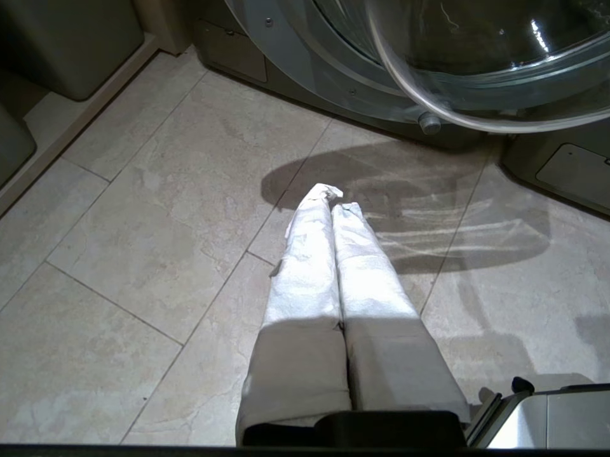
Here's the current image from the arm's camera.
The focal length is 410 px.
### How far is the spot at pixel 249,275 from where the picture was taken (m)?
Roughly 0.763m from the viewpoint.

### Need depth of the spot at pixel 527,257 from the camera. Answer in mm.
761mm or so.

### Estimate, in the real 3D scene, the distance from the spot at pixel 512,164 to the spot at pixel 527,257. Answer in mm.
180mm or so.

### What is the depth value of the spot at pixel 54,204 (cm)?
Estimated at 83.4cm.

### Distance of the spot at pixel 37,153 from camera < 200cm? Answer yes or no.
yes

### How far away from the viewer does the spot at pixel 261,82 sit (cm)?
About 94.0cm.

